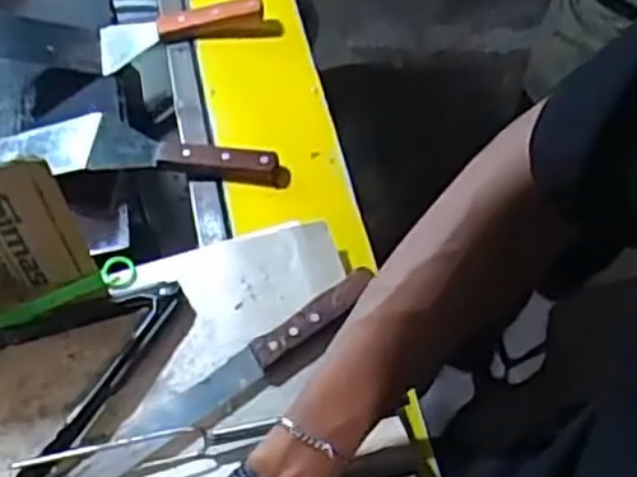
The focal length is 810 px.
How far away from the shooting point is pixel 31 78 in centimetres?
90.9

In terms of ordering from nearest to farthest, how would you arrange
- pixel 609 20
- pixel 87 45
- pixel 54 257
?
pixel 54 257
pixel 87 45
pixel 609 20

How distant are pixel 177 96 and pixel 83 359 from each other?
33.1 cm

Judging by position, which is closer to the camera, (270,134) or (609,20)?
(270,134)

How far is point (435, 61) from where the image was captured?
2383 mm

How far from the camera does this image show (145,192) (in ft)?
3.155

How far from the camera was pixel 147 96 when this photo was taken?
43.54 inches

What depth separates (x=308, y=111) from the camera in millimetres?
864

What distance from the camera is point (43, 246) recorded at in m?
0.675

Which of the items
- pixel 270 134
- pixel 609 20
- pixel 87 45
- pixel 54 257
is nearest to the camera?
pixel 54 257

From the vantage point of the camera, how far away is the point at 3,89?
2.966 feet

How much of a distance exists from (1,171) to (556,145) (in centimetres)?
39.7

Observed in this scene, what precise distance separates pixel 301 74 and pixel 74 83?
254 mm

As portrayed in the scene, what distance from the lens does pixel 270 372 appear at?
0.648 m

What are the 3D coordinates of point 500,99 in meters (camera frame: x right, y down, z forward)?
(0.440, -0.331, 2.117)

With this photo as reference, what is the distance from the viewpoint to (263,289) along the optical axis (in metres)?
0.707

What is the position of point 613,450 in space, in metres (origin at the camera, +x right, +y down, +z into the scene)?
(0.134, 0.098, 0.371)

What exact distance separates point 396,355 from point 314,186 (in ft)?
1.100

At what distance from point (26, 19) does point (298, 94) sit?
1.102 ft

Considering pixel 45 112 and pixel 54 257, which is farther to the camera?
pixel 45 112

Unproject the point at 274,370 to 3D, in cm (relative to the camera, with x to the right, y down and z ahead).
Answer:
(-3.7, 10.9, 64.9)

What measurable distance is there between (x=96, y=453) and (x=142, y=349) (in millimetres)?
98
